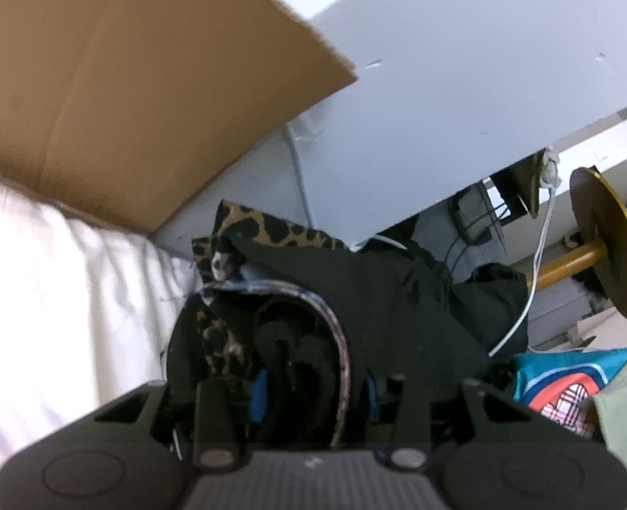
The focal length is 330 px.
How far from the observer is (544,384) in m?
0.269

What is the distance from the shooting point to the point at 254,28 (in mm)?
119

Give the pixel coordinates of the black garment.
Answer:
[299, 353]

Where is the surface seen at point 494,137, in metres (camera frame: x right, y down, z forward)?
(0.172, -0.114, 0.261)

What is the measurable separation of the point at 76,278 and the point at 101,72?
11.8cm

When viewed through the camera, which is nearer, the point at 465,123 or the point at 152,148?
the point at 152,148

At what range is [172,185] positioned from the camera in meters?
0.210

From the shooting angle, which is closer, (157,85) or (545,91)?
(157,85)

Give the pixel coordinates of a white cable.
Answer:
[535,276]

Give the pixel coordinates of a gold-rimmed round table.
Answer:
[607,247]

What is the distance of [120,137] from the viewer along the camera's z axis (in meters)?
0.168

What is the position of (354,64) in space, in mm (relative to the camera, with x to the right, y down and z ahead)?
(27, -127, 187)

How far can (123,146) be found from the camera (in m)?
0.174

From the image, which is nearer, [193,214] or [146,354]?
[146,354]

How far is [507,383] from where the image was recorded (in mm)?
300

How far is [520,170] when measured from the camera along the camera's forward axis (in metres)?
0.515

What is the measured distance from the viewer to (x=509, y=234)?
5.938 ft

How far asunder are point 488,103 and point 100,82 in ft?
0.930

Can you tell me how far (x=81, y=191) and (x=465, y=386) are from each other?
25.1cm

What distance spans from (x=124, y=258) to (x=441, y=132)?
26.6 cm
